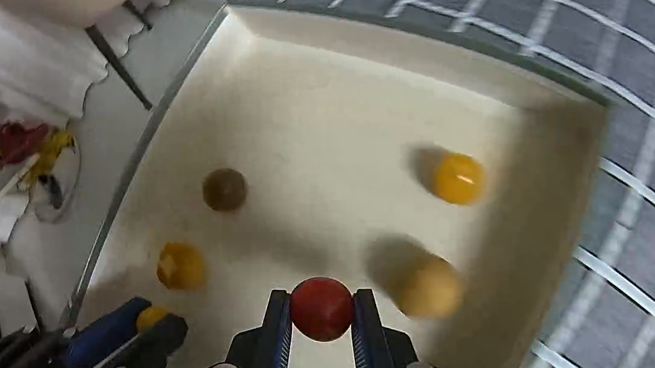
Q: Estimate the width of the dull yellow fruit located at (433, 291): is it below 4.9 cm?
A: Yes
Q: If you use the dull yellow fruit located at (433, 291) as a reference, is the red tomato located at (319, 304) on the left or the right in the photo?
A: left
